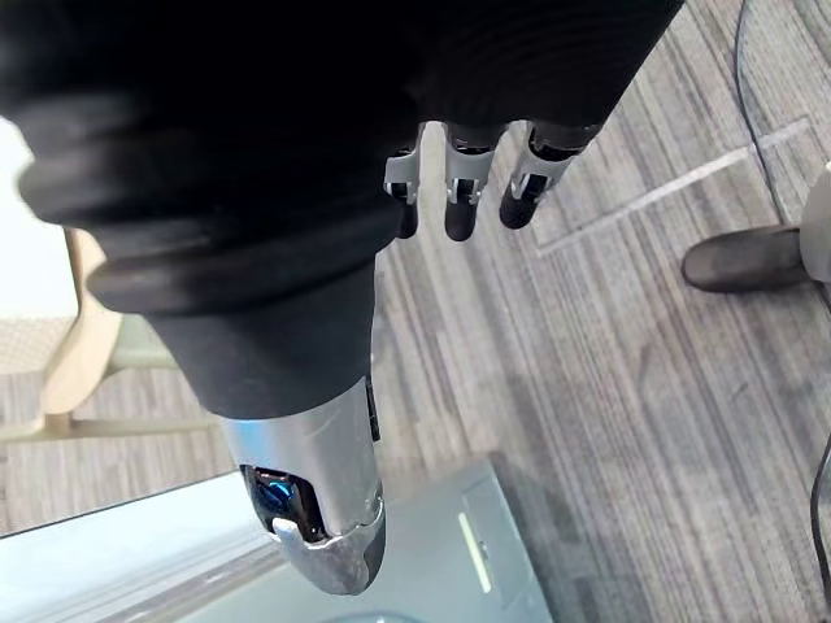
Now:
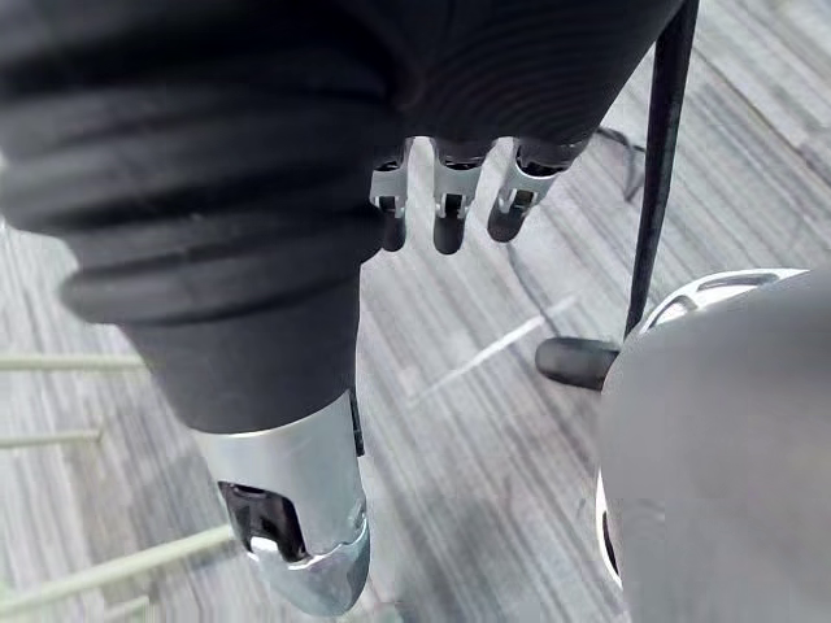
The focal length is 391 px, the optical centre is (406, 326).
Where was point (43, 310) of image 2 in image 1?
hidden
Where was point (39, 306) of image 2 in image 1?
hidden
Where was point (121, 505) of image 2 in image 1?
hidden
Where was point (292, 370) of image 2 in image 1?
on the gripper
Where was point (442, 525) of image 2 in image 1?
[552, 387]
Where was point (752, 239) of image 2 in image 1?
out of view
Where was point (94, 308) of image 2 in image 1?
on the gripper
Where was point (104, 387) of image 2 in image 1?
hidden
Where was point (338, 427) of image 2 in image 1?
on the gripper
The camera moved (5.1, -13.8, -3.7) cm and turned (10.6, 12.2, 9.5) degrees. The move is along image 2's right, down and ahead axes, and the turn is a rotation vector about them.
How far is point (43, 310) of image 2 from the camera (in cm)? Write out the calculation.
Same point in image 1: hidden, so can't triangulate
Estimated depth ≈ 110.9 cm
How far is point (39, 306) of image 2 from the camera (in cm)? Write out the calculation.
Same point in image 1: hidden, so can't triangulate
Estimated depth ≈ 112.2 cm
